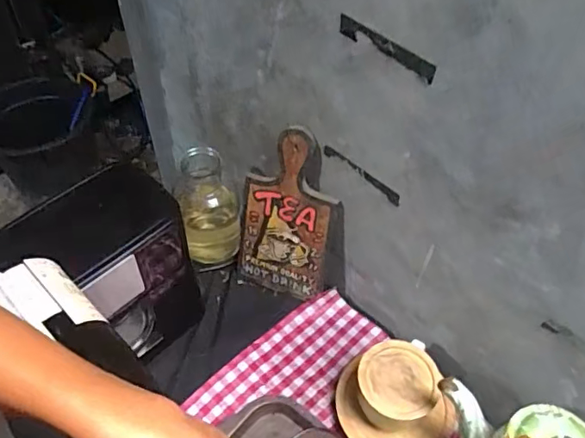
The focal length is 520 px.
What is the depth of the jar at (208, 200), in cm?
84.0
